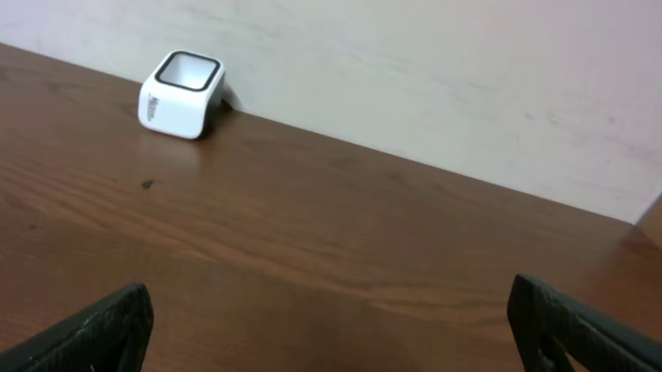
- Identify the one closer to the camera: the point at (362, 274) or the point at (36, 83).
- The point at (362, 274)
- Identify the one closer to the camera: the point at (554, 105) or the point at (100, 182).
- The point at (100, 182)
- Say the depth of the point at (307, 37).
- 0.546m
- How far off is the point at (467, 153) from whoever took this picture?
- 0.621m
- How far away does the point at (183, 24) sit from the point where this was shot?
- 0.549m
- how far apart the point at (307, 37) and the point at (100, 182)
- 0.356m
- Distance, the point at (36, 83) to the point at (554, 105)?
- 0.795m
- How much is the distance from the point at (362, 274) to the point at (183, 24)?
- 0.476m
